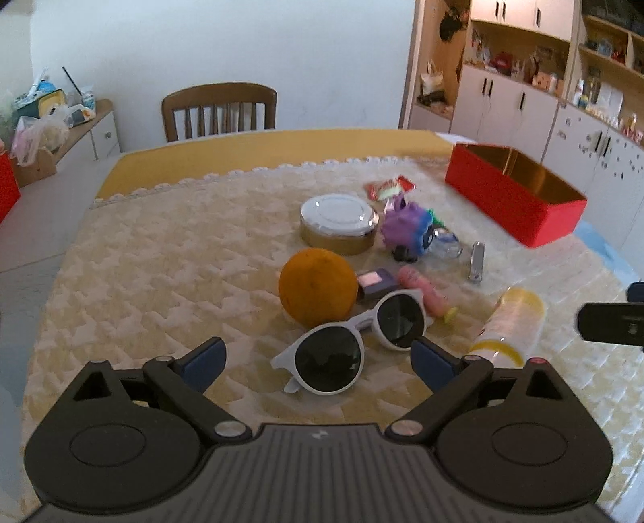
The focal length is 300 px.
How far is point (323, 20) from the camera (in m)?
0.894
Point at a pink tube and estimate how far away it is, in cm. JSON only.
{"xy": [437, 305], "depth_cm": 21.9}
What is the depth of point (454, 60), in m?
2.253
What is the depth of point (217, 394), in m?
0.170
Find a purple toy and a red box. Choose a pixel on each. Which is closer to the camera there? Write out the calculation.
Purple toy: at (407, 231), depth ≈ 24.6 cm
Red box: at (528, 200), depth ≈ 28.8 cm
Depths: 24.6 < 28.8
Answer: purple toy
